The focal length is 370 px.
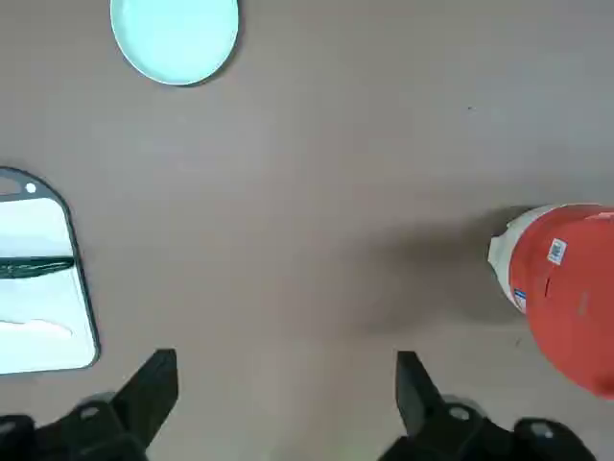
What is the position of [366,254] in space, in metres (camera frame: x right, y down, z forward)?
(0.093, 0.031, 0.604)

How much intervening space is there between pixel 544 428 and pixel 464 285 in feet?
1.83

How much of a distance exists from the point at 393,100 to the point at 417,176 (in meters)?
0.12

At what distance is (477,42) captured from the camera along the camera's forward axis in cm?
53.6

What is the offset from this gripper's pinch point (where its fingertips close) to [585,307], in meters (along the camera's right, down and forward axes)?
(0.288, 0.022, 0.216)

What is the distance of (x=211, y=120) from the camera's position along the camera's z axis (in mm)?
570

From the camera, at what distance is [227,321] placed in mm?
634

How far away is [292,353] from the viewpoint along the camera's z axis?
2.106 ft

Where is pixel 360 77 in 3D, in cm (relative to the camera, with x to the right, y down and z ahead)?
(7.7, -23.5, 55.1)

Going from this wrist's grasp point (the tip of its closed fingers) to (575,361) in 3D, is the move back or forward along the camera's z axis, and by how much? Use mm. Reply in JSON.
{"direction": "forward", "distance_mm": 224}

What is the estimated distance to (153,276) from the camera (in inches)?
24.53

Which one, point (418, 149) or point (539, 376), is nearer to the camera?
point (418, 149)

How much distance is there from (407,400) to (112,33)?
64.6 centimetres

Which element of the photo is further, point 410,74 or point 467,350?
point 467,350

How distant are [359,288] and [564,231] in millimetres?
298

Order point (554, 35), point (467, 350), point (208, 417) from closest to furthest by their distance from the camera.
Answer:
point (554, 35) < point (467, 350) < point (208, 417)

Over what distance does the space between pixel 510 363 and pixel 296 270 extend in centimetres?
40.0

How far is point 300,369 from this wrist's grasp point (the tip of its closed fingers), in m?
0.52

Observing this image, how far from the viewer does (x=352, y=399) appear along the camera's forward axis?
655 millimetres

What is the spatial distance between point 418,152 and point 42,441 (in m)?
0.56

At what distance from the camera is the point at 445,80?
548 millimetres

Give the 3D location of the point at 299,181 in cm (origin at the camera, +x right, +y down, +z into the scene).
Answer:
(-1.4, -8.4, 58.4)

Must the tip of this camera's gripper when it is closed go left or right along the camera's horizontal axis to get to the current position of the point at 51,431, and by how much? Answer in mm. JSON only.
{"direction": "left", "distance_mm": 60}

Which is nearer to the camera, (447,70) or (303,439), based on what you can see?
(447,70)

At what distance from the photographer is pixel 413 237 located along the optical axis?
1.953ft

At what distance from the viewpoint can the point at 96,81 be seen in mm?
565

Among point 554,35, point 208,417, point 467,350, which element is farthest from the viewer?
point 208,417
